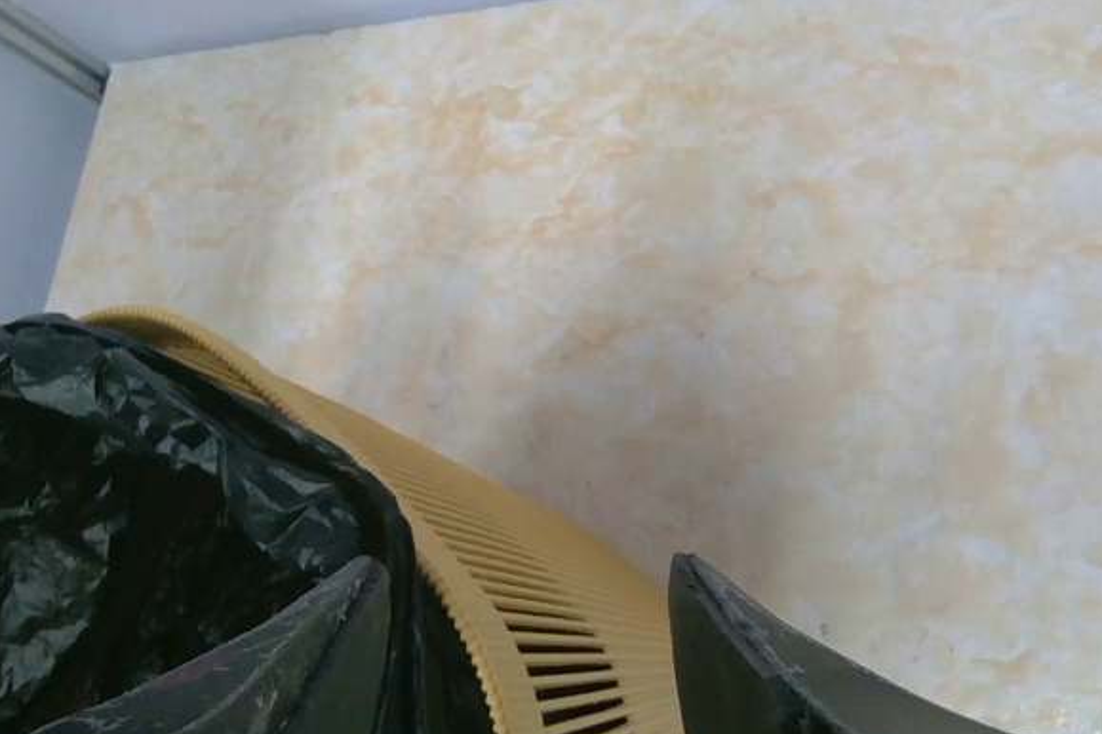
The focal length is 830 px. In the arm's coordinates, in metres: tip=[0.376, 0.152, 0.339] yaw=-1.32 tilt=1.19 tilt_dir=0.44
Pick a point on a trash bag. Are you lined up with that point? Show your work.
Trash bag: pixel (69, 516)
Where the gripper would land if lowered vertically: (795, 647)
Offset right in the image ≈ -0.174 m
Offset up in the image ≈ 0.030 m
Image right, in the arm's axes = (cos(yaw), sin(yaw)) = (cos(-1.32), sin(-1.32)) = (0.248, -0.969)
Image up, in the arm's axes = (-sin(yaw), cos(yaw)) = (0.969, 0.248)
Move = offset right * image right + offset up * image up = -0.174 * (0.248, -0.969) + 0.030 * (0.969, 0.248) = (-0.014, 0.176) m
Goal = tip + move = (0.376, 0.152) + (-0.014, 0.176) = (0.362, 0.328) m
Length of the move = sqrt((-0.014)^2 + 0.176^2) = 0.177 m
Lined up (within 0.02 m)? 0.177 >= 0.02, so no
